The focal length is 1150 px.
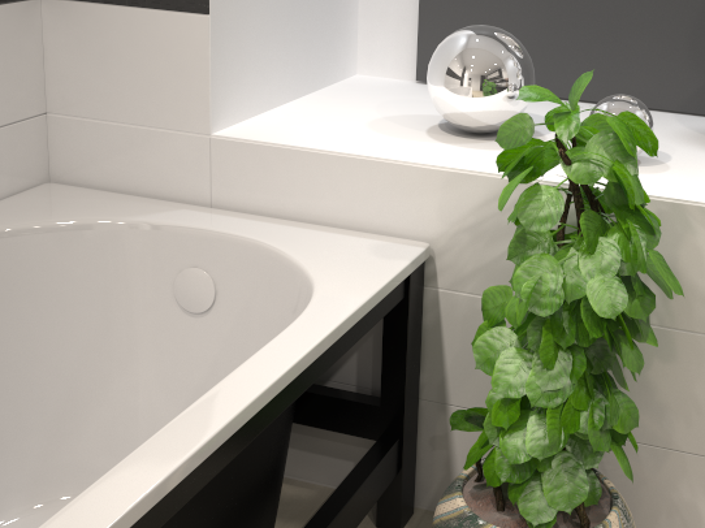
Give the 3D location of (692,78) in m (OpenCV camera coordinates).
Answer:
(0.91, -0.50, 3.01)

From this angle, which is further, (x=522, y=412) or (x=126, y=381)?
(x=126, y=381)

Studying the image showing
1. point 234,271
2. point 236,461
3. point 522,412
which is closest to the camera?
point 236,461

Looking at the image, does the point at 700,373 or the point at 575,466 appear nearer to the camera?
the point at 575,466

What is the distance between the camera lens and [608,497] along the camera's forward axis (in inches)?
92.7

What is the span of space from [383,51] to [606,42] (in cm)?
68

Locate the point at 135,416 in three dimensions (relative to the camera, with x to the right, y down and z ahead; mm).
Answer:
(-495, 349, 2758)

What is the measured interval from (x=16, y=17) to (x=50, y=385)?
845 millimetres

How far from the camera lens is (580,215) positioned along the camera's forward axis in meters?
2.19

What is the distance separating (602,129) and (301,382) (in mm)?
778

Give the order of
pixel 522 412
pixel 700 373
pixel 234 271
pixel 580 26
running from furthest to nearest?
pixel 580 26 → pixel 234 271 → pixel 700 373 → pixel 522 412

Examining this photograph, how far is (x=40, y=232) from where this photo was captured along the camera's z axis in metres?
2.63

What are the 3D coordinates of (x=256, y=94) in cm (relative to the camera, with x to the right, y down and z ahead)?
(-24, -42, 288)

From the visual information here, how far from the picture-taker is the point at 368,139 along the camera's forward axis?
2697 millimetres

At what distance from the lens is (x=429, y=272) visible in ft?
8.48

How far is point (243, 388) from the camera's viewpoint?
73.9 inches

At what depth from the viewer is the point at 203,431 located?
1746 mm

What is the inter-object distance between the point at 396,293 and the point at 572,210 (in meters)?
0.41

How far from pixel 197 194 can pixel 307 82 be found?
1.79 ft

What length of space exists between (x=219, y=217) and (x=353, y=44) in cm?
93

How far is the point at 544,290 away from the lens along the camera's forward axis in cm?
207

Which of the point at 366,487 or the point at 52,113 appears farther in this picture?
the point at 52,113

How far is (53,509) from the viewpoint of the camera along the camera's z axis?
2.73m
